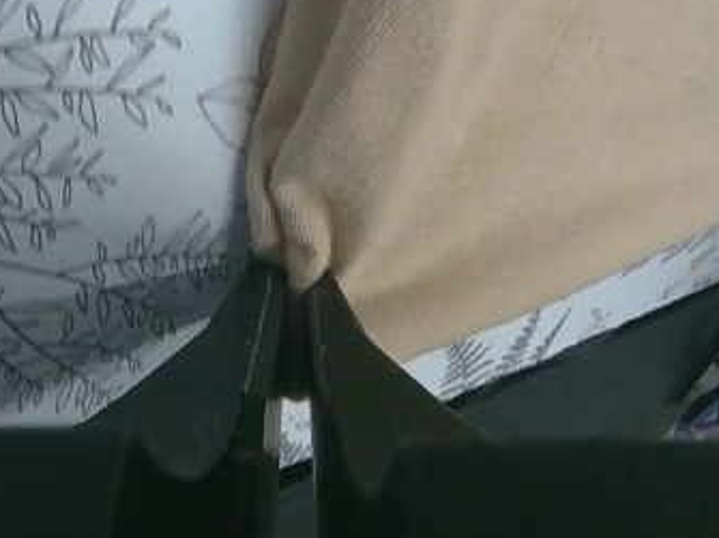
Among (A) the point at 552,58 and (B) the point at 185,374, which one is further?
(A) the point at 552,58

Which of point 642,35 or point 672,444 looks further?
point 642,35

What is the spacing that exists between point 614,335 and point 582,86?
0.552ft

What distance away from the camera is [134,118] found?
0.11m

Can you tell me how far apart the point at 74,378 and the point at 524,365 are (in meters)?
0.17

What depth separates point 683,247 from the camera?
29.9 centimetres

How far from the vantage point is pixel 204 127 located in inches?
4.62

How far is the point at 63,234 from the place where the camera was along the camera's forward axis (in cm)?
11.4

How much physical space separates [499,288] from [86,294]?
4.08 inches

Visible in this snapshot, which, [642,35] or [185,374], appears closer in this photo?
[185,374]

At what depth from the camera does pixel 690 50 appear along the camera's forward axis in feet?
0.61

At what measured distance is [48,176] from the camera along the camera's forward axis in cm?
10.5

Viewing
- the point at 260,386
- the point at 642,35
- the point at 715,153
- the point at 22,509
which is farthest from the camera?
the point at 715,153

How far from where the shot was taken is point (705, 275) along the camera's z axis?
13.50 inches

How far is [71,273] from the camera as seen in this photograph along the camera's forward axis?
0.12 metres

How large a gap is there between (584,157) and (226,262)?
8.7cm

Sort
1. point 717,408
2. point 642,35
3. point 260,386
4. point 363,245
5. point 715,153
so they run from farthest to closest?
point 717,408, point 715,153, point 642,35, point 363,245, point 260,386

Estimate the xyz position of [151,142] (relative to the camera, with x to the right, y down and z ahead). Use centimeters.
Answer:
(-2.9, -1.7, 11.3)

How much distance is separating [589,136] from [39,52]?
123mm

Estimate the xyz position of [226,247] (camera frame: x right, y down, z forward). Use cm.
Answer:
(-2.2, -0.4, 13.8)

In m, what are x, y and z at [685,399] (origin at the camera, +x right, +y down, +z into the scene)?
(0.172, 0.068, 0.466)

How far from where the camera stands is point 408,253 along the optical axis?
16.2cm

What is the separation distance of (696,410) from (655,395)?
0.263 feet
